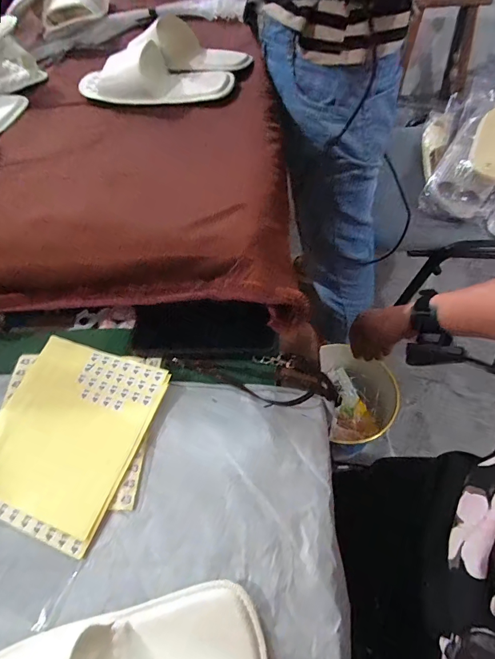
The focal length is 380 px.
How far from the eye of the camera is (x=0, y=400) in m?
0.414

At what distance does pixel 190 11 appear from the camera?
2.451 ft

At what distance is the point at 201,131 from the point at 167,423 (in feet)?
1.294

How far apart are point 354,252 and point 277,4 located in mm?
432

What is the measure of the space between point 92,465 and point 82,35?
2.578 feet

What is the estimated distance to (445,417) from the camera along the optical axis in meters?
1.049

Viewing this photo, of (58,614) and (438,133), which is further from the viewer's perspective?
(438,133)

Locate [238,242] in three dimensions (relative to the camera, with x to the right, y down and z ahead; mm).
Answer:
(-10, -92, 397)

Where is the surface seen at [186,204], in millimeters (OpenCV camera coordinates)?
(-75, -153, 460)

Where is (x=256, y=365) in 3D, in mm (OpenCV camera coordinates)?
(10, 39, 416)

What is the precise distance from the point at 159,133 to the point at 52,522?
48.5 centimetres

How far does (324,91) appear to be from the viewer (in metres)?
0.530

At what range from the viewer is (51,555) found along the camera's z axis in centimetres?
32.8

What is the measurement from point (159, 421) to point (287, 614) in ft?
0.661

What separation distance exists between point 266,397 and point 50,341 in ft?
0.852

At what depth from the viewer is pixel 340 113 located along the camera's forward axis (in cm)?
54.6

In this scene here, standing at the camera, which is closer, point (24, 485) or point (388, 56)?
point (24, 485)

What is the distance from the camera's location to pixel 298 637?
0.290 m

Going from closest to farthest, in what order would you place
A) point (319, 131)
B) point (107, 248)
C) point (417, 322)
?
point (107, 248) < point (417, 322) < point (319, 131)

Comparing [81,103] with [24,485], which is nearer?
[24,485]

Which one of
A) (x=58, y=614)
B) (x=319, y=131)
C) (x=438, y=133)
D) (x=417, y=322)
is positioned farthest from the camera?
(x=438, y=133)

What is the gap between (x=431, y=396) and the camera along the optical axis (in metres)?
1.087

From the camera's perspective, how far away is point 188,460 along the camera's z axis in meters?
0.367
